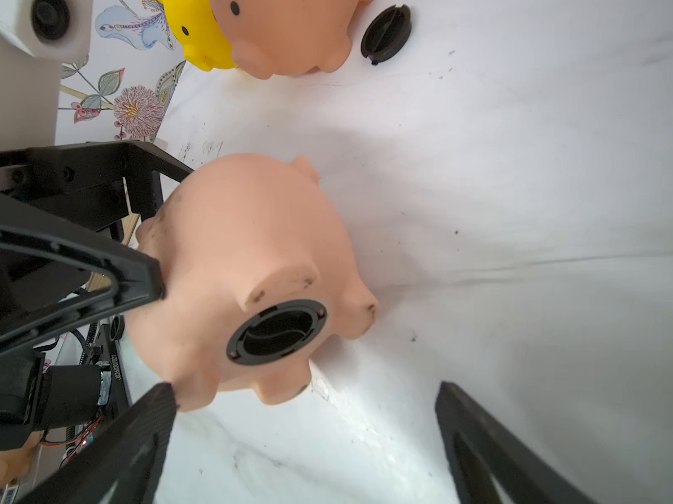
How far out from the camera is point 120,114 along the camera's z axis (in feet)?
1.570

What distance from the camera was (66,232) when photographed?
7.8 cm

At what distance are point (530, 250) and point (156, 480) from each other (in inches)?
6.01

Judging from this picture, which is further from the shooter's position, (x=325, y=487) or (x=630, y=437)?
(x=325, y=487)

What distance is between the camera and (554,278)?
0.116 meters

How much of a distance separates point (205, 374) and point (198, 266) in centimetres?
3.6

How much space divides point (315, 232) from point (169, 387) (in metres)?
0.071

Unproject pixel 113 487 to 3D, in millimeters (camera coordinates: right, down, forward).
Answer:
(-60, 59, 71)

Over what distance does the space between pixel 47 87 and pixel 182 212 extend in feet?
0.314

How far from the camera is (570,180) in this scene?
120 millimetres

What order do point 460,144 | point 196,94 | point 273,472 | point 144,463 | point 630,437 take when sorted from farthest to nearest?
point 196,94 → point 273,472 → point 460,144 → point 630,437 → point 144,463

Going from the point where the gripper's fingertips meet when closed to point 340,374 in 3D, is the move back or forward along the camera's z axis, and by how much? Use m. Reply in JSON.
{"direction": "forward", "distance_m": 0.060}

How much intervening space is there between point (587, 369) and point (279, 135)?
230 mm

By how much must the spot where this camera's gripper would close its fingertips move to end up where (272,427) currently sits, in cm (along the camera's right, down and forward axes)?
(-2.9, 5.4, 7.8)

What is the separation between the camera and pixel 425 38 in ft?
0.569

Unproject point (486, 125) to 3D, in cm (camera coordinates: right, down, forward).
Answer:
(7.0, -5.7, 14.2)

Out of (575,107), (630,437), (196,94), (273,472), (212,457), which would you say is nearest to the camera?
(630,437)

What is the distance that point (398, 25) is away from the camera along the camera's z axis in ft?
0.598

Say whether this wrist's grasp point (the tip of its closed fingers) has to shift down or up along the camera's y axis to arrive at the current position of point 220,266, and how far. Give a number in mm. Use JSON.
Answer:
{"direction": "up", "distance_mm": 43}

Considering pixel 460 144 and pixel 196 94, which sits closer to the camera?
pixel 460 144

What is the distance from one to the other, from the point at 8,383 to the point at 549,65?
471 mm

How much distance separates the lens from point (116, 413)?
0.942 feet

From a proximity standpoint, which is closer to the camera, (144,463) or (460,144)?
(144,463)

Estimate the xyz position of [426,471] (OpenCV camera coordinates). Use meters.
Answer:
(0.036, 0.084, 0.125)

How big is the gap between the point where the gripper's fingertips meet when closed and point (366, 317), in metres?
0.043

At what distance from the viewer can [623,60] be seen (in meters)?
0.119

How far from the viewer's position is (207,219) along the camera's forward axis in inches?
3.83
